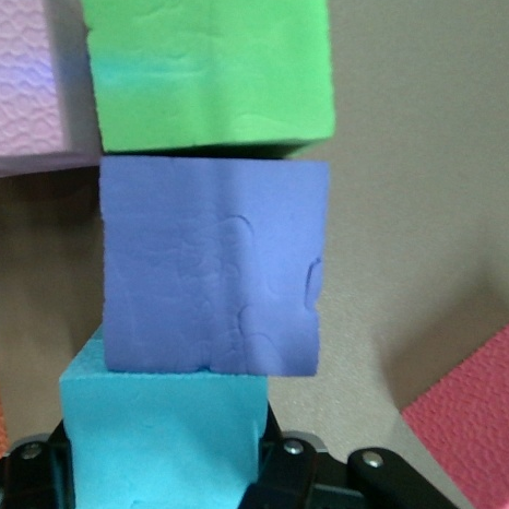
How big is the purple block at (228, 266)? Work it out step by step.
Real size: about 5.7 cm
Opposite edges: (105, 263), (322, 269)
Apparent size = sqrt((322 - 105)^2 + (269 - 263)^2) = 217 px
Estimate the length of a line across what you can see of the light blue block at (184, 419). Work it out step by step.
Real size: about 5.6 cm
Opposite edges: (63, 419), (264, 419)
Apparent size = 264 - 63 = 201 px
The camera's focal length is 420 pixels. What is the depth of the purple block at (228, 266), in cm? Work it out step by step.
Distance from the camera = focal length * real size / apparent size = 420 * 5.7 / 217 = 11.0 cm
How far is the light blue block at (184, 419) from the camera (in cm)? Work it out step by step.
Distance from the camera = focal length * real size / apparent size = 420 * 5.6 / 201 = 11.7 cm
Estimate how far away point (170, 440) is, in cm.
11.8
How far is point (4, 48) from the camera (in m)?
0.104
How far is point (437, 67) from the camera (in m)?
0.158
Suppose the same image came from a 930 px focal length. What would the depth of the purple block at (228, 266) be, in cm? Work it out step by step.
Distance from the camera = focal length * real size / apparent size = 930 * 5.7 / 217 = 24.4 cm
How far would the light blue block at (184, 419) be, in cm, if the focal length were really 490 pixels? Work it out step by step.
Distance from the camera = focal length * real size / apparent size = 490 * 5.6 / 201 = 13.7 cm
